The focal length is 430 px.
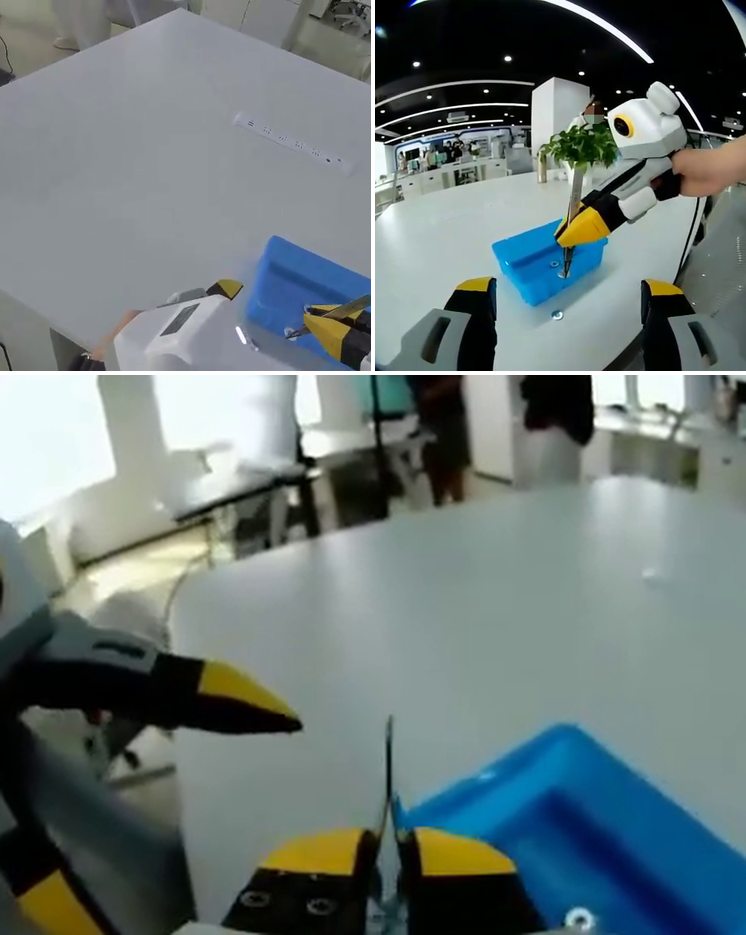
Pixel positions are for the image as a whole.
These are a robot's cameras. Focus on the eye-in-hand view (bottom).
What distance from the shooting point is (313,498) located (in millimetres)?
914

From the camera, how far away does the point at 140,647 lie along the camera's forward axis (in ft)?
0.574

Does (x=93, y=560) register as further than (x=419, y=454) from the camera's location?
Yes

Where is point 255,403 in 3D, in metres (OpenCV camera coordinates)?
(-0.271, -0.559, 0.817)

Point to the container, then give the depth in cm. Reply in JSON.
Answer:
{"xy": [602, 837], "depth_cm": 21.0}

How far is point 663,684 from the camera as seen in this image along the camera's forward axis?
1.023ft

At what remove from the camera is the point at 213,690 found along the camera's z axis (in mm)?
167

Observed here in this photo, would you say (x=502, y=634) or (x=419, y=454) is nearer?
(x=502, y=634)

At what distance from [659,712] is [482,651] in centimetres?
17.5

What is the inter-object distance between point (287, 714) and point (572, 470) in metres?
1.898

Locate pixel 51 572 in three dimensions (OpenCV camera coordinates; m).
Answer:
(-2.844, -0.649, 2.923)

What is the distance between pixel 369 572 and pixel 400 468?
192.8cm

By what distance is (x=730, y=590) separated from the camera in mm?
416

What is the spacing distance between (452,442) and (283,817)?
8.177ft

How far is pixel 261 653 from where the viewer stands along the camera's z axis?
442 millimetres

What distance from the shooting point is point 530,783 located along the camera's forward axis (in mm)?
234

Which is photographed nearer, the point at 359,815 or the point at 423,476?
the point at 359,815

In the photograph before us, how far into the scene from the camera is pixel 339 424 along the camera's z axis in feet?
12.131
